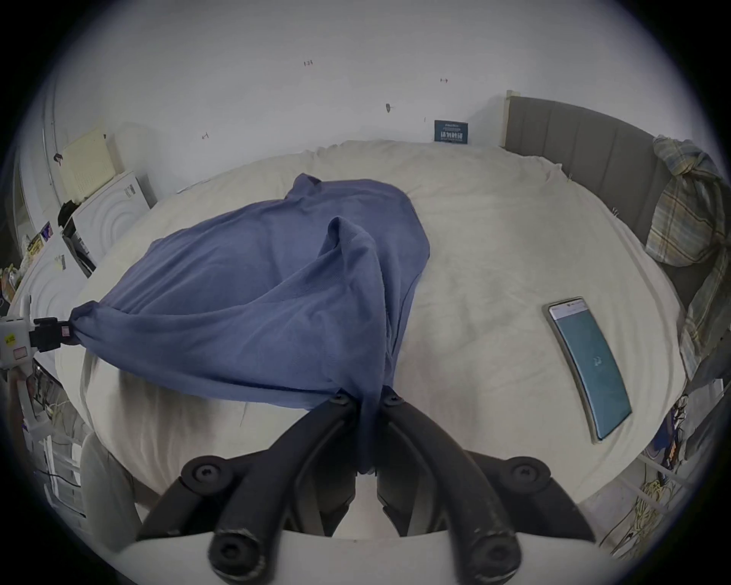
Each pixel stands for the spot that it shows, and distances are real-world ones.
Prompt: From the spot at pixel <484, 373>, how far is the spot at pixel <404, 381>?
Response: ~69 mm

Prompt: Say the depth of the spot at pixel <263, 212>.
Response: ~314 mm

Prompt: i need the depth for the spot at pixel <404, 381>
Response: ~160 mm

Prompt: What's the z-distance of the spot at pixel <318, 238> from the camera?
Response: ~260 mm

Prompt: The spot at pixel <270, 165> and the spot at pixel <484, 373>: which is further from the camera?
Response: the spot at pixel <270, 165>

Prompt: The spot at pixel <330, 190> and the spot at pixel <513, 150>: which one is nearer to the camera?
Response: the spot at pixel <330, 190>

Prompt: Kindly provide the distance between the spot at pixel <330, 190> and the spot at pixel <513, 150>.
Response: ~930 mm

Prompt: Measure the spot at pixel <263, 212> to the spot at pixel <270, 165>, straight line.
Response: ~560 mm

